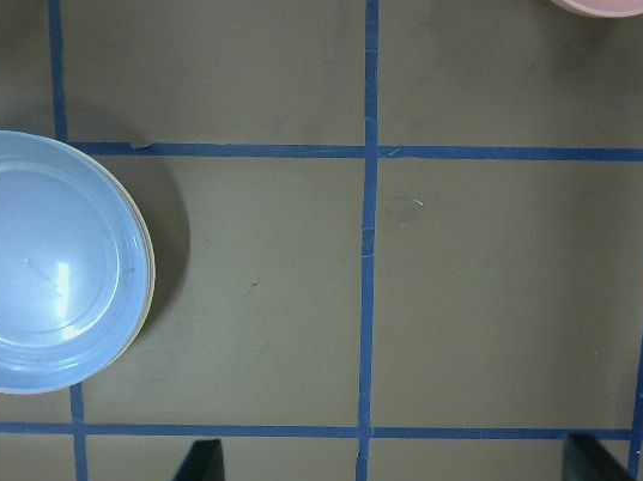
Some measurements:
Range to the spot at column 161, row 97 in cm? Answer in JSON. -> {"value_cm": 44.6}
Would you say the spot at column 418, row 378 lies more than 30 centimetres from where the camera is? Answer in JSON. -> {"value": true}
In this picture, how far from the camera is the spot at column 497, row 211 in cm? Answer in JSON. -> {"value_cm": 44.6}
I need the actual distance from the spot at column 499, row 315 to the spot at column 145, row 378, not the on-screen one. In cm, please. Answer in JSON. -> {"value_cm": 30.6}
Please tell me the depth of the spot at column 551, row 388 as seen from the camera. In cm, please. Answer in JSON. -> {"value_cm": 46.6}
